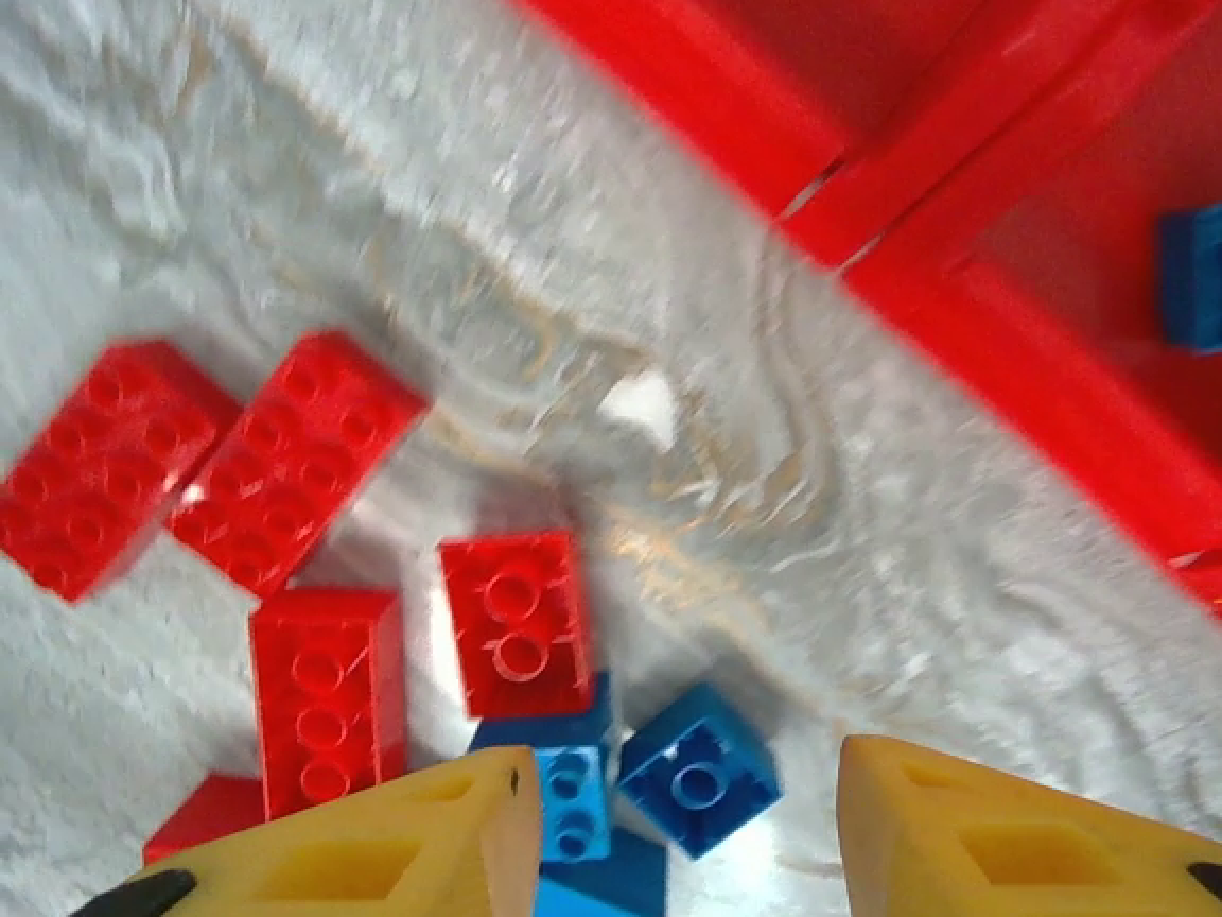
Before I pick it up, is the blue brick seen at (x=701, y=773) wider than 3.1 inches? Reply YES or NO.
NO
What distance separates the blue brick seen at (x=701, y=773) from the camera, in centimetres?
~21.9 centimetres
